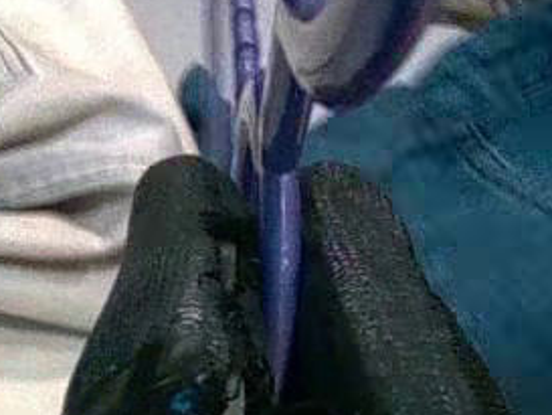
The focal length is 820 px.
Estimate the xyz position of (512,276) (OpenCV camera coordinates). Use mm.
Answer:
(65, 19, 241)

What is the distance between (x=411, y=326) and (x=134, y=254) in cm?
2.5

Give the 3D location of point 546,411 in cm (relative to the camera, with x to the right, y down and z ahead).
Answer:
(7.2, 5.4, 23.5)

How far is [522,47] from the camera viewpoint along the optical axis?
0.31 meters

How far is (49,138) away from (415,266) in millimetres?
245

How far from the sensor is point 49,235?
285 mm

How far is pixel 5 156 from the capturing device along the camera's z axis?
0.29 metres

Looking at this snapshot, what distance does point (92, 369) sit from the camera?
0.215 feet

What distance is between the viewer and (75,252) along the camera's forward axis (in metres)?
0.29

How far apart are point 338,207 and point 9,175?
9.30 inches

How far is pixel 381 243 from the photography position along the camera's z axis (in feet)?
0.25

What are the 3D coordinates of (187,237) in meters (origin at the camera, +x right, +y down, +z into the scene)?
(-0.008, 0.003, 0.074)

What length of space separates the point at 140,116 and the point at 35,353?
0.10 meters

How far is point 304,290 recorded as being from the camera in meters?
0.07

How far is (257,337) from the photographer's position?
0.07m

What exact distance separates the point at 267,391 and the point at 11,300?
239mm

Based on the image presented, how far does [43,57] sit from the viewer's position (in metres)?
0.33
